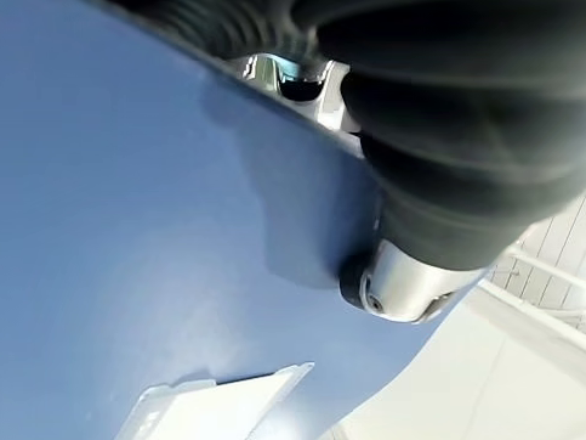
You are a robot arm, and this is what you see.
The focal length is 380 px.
> Estimate the distance between the camera and pixel [413, 294].
Pixel [413, 294] sits about 10 centimetres away.
> Which is more close to camera, pixel [157, 283] or pixel [55, 181]?
That's pixel [55, 181].
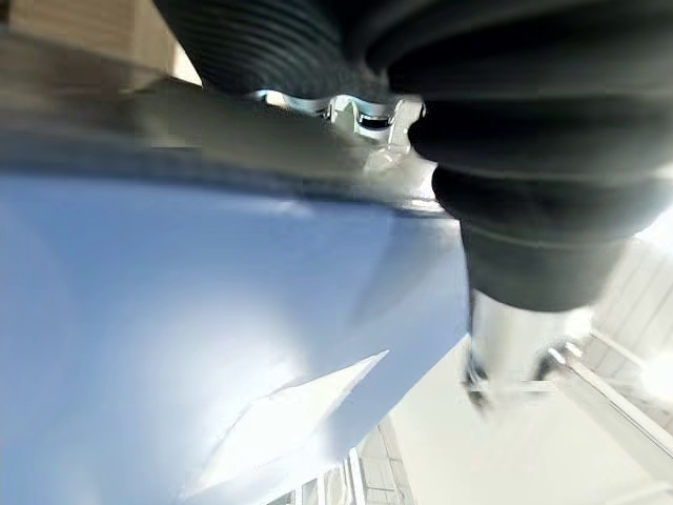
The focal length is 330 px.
> Estimate the distance between the camera and pixel [165, 135].
Pixel [165, 135] sits about 7 centimetres away.
> Which is more close to camera, pixel [84, 241] or pixel [510, 60]?
That's pixel [510, 60].
